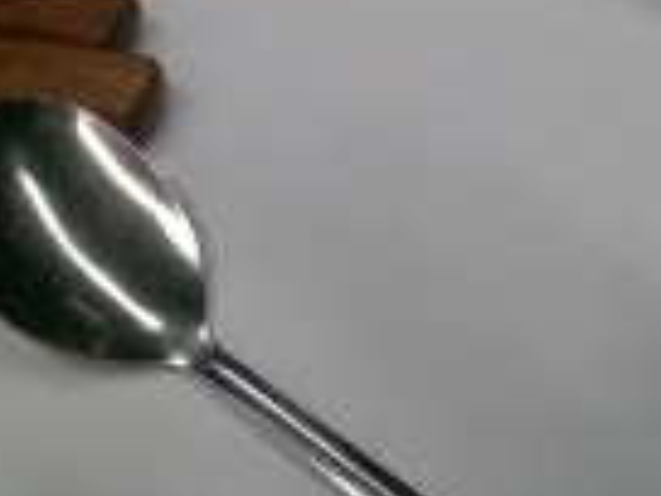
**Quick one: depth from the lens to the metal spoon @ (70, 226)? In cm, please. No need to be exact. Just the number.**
16

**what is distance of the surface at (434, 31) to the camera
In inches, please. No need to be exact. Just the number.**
8

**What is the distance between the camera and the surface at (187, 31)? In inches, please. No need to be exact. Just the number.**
8

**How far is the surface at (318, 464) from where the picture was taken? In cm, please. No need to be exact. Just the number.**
15

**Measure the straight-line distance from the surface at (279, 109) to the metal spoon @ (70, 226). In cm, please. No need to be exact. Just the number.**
5

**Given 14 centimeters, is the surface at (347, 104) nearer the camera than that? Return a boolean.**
false

